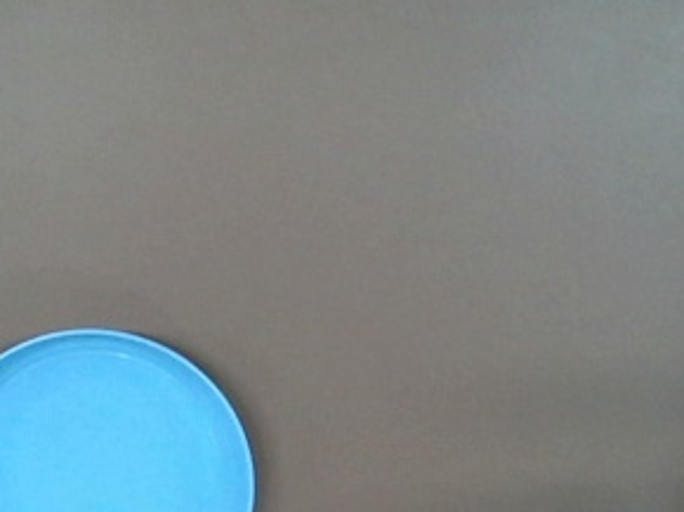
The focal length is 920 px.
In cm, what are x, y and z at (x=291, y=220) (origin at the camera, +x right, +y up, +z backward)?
(-3.2, 2.1, -56.1)

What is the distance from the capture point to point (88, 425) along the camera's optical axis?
54.5 centimetres

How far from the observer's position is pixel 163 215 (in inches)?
21.69

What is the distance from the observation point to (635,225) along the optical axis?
0.587 m

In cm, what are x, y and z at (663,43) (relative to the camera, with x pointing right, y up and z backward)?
(18.5, 12.1, -58.2)

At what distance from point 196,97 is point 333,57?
0.083m

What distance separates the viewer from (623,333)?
0.591m

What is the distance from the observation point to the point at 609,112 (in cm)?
58.1

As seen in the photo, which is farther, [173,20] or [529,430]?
[529,430]

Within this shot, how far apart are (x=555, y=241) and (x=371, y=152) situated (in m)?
0.125

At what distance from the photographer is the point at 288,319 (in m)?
0.564

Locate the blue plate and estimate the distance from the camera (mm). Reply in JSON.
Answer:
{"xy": [93, 480], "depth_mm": 547}

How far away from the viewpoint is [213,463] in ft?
1.812

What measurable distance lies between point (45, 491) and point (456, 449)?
0.856ft

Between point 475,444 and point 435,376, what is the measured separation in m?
0.052

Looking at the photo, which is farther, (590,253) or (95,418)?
(590,253)

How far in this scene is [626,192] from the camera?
0.585m
